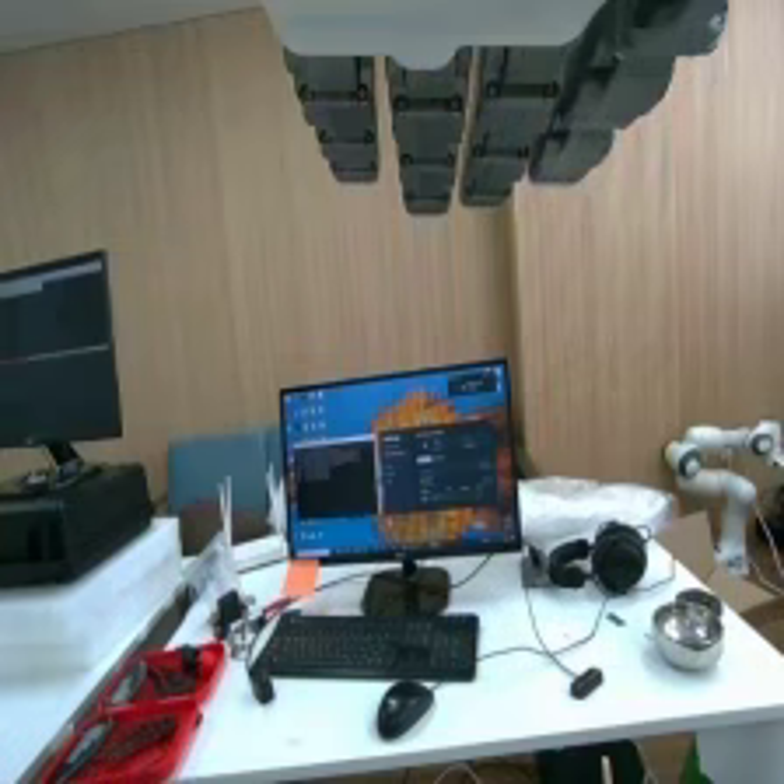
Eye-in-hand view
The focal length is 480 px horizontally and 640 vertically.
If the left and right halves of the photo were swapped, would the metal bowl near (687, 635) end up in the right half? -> no
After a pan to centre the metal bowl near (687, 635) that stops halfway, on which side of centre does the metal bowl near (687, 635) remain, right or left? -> right
